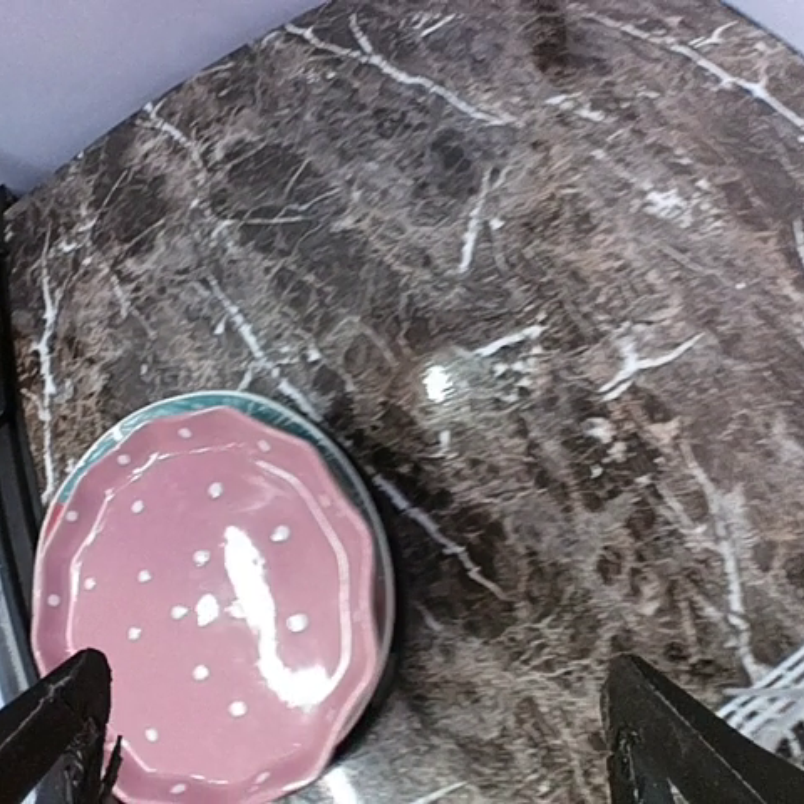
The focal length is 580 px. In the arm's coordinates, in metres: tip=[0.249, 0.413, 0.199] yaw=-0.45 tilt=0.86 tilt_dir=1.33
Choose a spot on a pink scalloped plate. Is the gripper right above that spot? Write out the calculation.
Pink scalloped plate: pixel (206, 556)
Spot straight below the gripper: (452, 650)
Error right in the image ≈ -0.106 m
Error up in the image ≈ 0.043 m
Image right, in the arm's axes = (cos(yaw), sin(yaw)) = (cos(-0.45), sin(-0.45)) = (0.900, -0.435)
Image up, in the arm's axes = (-sin(yaw), cos(yaw)) = (0.435, 0.900)
Move = error right · image right + error up · image up = -0.106 · (0.900, -0.435) + 0.043 · (0.435, 0.900) = (-0.077, 0.085) m
Goal = tip + move = (0.249, 0.413) + (-0.077, 0.085) = (0.172, 0.498) m
Length of the move = √((-0.077)² + 0.085²) = 0.115 m
Lined up (within 0.02 m)? 0.115 ≥ 0.02, so no
